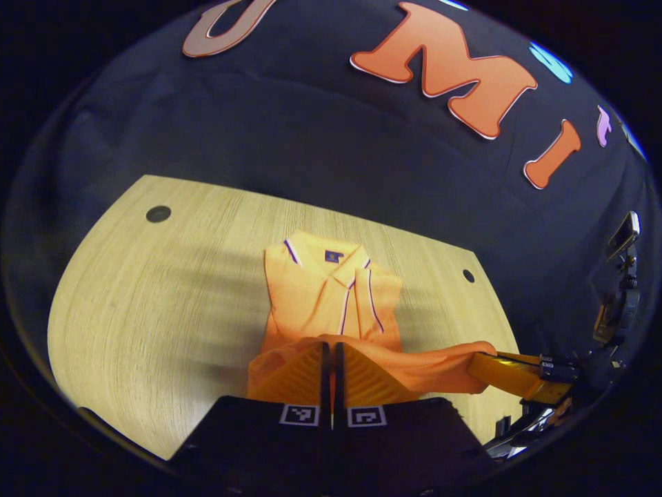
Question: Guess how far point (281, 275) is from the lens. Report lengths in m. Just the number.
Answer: 0.379

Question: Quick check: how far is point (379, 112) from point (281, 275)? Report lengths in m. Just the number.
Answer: 0.410

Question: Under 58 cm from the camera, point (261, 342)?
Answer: yes

